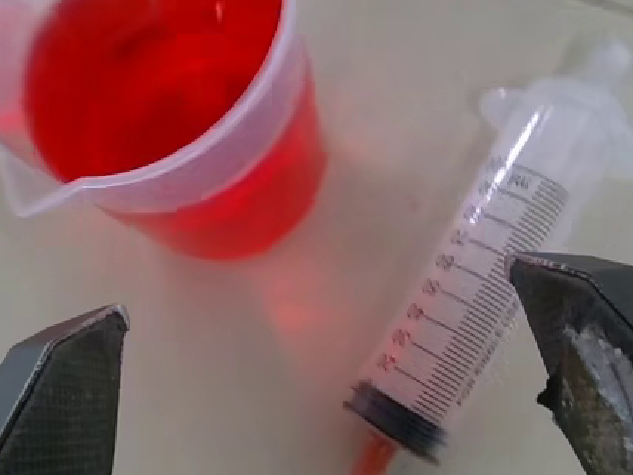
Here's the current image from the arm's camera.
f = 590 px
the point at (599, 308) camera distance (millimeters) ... 76
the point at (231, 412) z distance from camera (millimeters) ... 201
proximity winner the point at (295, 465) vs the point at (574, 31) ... point at (295, 465)
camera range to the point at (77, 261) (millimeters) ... 221
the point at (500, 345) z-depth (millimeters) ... 191
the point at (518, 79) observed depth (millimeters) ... 221
